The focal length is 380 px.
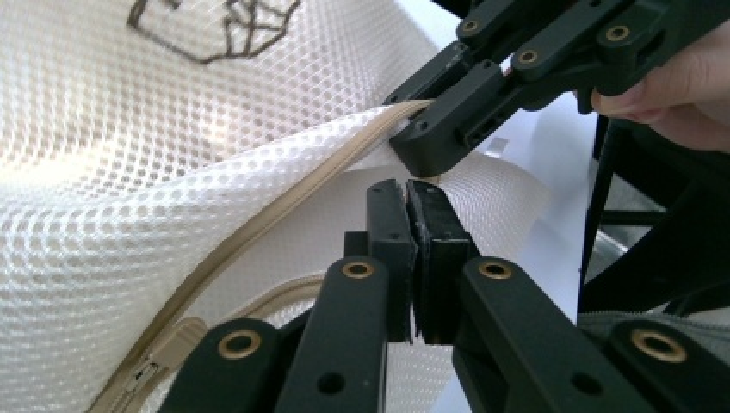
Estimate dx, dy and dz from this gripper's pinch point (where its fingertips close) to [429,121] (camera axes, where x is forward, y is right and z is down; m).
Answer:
(0.015, 0.012, -0.031)

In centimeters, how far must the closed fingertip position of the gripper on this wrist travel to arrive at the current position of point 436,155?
2.8

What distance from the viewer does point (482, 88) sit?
0.12 m

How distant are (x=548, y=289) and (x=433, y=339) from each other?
172 millimetres

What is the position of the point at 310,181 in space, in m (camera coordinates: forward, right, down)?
(0.127, -0.018, -0.009)

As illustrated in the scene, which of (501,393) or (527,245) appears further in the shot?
(527,245)

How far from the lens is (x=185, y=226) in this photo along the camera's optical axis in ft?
0.37

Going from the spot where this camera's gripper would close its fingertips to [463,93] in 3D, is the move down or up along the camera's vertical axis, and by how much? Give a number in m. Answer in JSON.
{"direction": "up", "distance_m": 0.040}

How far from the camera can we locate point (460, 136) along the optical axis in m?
0.13

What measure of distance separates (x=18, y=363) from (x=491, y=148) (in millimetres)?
262

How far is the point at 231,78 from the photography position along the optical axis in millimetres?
143

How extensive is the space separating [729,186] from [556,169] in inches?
4.07

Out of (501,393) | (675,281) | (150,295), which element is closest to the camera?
(501,393)

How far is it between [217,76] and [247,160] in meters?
0.05

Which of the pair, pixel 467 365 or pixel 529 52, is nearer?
pixel 467 365

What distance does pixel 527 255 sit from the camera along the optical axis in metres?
0.23

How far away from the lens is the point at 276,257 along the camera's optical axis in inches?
6.63

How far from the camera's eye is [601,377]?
49 mm

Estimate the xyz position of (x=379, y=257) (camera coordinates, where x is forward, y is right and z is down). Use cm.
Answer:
(8.3, 0.3, 1.1)

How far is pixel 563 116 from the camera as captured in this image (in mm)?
321

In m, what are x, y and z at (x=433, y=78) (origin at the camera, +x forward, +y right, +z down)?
(0.142, 0.026, -0.049)

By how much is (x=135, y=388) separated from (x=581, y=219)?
0.28 metres

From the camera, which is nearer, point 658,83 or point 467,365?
point 467,365

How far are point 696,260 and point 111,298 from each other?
1.262ft

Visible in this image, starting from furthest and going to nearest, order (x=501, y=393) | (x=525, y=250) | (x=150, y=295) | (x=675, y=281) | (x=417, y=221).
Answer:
(x=675, y=281) → (x=525, y=250) → (x=150, y=295) → (x=417, y=221) → (x=501, y=393)

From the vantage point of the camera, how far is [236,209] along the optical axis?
0.12 m

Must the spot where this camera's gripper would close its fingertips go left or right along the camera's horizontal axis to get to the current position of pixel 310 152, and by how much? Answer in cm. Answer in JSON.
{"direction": "left", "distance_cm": 2.8}
